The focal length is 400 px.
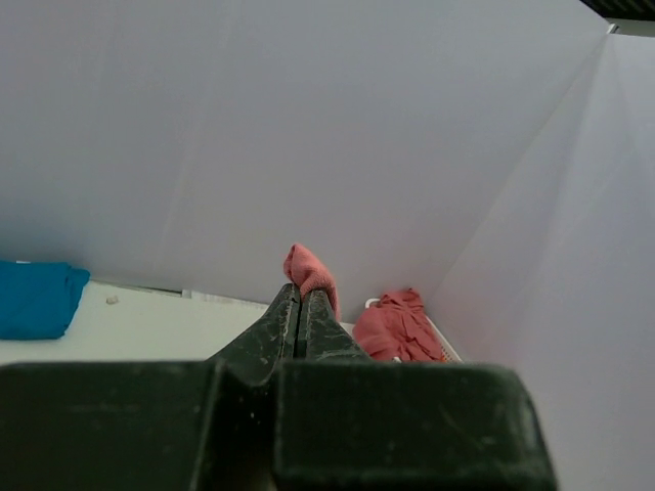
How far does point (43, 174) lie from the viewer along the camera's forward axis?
2.573 feet

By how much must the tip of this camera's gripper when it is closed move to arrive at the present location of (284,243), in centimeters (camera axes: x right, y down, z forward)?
(-8.6, -3.1, 88.5)

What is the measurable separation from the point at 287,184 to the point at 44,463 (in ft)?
3.07

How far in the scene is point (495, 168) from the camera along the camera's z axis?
1078mm

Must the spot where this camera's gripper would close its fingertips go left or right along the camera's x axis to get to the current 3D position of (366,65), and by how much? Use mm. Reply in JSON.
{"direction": "right", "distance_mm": 105}

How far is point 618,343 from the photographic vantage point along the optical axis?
786 millimetres

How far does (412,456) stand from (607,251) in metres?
1.01

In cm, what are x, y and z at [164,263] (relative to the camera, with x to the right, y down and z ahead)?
(-37.7, 3.4, 97.2)

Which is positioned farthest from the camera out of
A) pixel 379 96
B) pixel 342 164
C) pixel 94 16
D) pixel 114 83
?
pixel 342 164

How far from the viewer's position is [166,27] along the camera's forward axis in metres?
0.71

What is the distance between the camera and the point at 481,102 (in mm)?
962

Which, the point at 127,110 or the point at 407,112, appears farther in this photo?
the point at 407,112

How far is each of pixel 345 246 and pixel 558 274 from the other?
51.7 cm

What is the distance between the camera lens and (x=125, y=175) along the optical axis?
83.3 cm

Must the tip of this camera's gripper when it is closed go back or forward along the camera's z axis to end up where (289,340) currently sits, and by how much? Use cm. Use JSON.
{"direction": "back", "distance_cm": 5.7}

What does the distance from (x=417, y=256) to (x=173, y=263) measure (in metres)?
0.67

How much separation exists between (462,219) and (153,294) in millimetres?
846

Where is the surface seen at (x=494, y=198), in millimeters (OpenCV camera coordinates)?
(496, -143, 1135)

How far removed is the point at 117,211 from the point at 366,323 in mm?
669

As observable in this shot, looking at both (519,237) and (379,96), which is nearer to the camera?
(379,96)

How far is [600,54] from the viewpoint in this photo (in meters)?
0.95

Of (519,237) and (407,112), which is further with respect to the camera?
(519,237)

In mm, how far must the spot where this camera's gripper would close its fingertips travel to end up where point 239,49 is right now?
749

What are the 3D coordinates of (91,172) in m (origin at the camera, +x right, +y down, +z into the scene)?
(-0.463, -0.156, 0.809)

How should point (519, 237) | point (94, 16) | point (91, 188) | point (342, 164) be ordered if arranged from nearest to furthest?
point (94, 16)
point (91, 188)
point (342, 164)
point (519, 237)

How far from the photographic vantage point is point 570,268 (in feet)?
2.96

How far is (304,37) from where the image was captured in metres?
0.78
